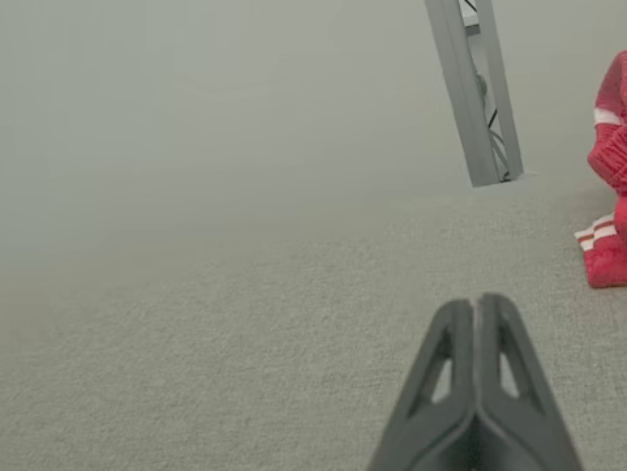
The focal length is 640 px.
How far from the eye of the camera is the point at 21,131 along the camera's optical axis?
89.6 centimetres

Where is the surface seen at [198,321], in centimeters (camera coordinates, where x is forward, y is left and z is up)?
(39.2, 6.5, -5.0)

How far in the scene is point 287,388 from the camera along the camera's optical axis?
0.30 m

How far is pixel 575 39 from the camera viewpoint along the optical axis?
659 mm

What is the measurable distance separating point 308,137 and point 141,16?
221mm

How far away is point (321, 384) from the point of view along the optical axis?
0.29 metres

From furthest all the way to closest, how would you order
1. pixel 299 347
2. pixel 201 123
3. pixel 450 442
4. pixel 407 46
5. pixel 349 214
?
1. pixel 201 123
2. pixel 407 46
3. pixel 349 214
4. pixel 299 347
5. pixel 450 442

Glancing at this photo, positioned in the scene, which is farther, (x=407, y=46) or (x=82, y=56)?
(x=82, y=56)

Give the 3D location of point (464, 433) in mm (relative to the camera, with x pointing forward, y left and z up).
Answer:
(75, -18, -24)

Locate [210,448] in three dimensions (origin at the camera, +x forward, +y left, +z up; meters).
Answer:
(0.283, 0.043, -0.090)

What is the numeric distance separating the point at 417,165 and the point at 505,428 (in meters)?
0.71

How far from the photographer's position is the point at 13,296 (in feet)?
1.84

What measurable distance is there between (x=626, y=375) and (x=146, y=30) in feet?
2.27

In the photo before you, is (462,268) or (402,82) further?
(402,82)

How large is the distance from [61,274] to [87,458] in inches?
11.30

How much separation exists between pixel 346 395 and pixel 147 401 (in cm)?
10.6

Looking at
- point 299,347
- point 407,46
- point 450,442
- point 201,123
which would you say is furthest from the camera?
point 201,123

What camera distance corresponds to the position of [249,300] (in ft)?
1.29

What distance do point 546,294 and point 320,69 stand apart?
0.51m

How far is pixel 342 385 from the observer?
287mm

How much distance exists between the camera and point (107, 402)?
1.133 feet

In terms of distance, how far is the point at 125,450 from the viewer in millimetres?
304

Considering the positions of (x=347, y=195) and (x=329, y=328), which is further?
(x=347, y=195)
